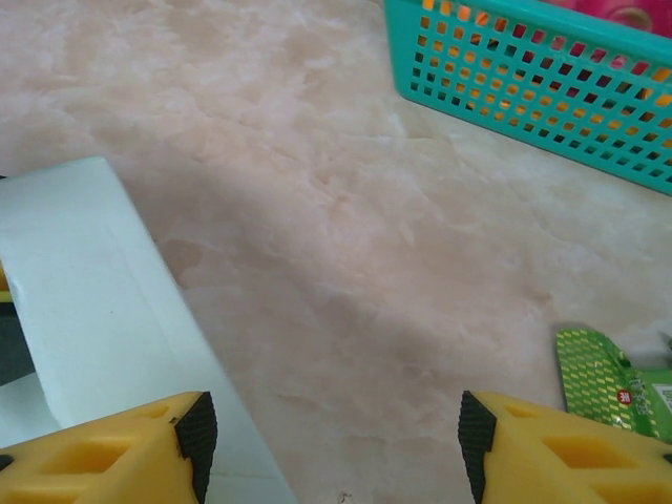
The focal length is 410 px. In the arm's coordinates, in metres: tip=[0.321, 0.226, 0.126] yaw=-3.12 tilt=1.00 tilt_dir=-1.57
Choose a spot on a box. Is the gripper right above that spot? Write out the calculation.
Box: pixel (96, 285)
Where the gripper would land: (332, 462)
Error right in the image ≈ -0.071 m
Error up in the image ≈ 0.039 m
Image right, in the arm's axes = (cos(yaw), sin(yaw)) = (cos(-3.12), sin(-3.12)) = (-1.000, -0.022)
Image up, in the arm's axes = (-sin(yaw), cos(yaw)) = (0.022, -1.000)
Move = error right × image right + error up × image up = -0.071 × (-1.000, -0.022) + 0.039 × (0.022, -1.000) = (0.072, -0.037) m
New position = tip + move = (0.321, 0.226) + (0.072, -0.037) = (0.393, 0.189) m
Length of the move = √(0.072² + (-0.037)²) = 0.081 m
Lined up (within 0.02 m)? 0.081 ≥ 0.02, so no
